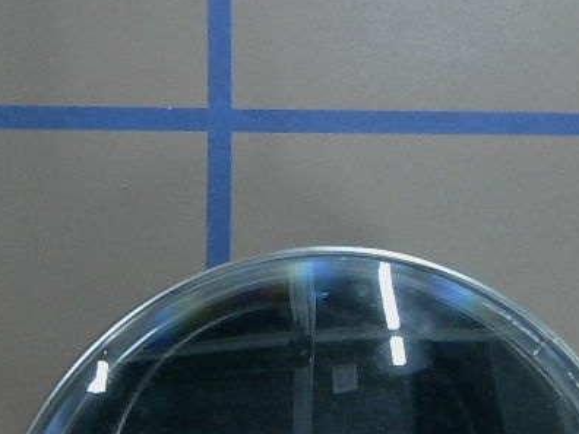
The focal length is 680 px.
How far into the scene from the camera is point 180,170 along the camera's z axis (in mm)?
289

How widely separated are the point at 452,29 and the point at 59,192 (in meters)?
0.18

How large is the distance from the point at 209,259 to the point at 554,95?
16.7 cm

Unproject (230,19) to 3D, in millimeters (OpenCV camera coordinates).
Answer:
(-26, -85, 299)

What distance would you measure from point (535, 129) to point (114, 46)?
7.31 inches

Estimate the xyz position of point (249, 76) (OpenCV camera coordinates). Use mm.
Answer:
(-17, -60, 296)

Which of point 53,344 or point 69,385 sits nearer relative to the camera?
point 69,385

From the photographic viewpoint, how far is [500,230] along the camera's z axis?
11.47 inches

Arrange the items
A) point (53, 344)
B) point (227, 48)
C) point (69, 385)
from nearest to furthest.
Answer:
point (69, 385), point (53, 344), point (227, 48)

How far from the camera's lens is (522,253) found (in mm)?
290

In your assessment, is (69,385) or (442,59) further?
(442,59)

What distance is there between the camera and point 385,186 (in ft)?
0.96

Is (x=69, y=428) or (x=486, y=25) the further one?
(x=486, y=25)

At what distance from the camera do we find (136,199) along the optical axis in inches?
11.27

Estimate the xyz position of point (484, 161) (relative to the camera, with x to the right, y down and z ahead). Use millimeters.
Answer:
(85, -24, 295)

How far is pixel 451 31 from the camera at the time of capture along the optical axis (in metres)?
0.30

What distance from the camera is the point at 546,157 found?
297 millimetres

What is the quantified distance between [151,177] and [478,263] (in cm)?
14.4

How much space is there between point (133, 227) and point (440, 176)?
132 millimetres

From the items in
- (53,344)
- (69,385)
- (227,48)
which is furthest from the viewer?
(227,48)

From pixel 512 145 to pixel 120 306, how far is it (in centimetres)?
18.1

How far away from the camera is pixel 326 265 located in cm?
24.8

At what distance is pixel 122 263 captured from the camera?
28.2 centimetres
